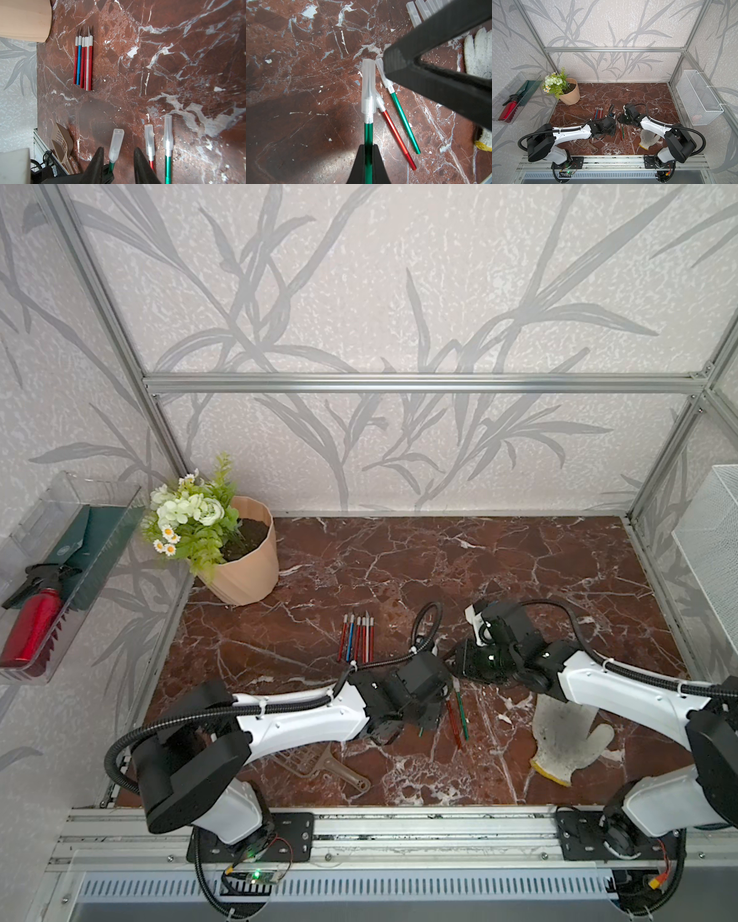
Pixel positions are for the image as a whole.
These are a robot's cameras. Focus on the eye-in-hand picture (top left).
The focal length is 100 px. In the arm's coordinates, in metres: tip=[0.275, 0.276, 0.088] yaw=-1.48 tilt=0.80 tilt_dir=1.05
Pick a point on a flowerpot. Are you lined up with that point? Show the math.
Flowerpot: pixel (12, 17)
Spot straight below the gripper: (149, 128)
Offset right in the image ~ -0.362 m
Offset up in the image ~ 0.240 m
Image right, in the arm's axes = (cos(yaw), sin(yaw)) = (cos(-1.48), sin(-1.48)) = (0.091, -0.996)
Image up, in the arm's axes = (-sin(yaw), cos(yaw)) = (0.996, 0.091)
Move = offset right * image right + offset up * image up = -0.362 * (0.091, -0.996) + 0.240 * (0.996, 0.091) = (0.206, 0.382) m
Target = tip + move = (0.275, 0.276) + (0.206, 0.382) = (0.481, 0.658) m
Distance to move = sqrt(0.206**2 + 0.382**2) = 0.434 m
Lined up (within 0.02 m)? 0.434 >= 0.02, so no
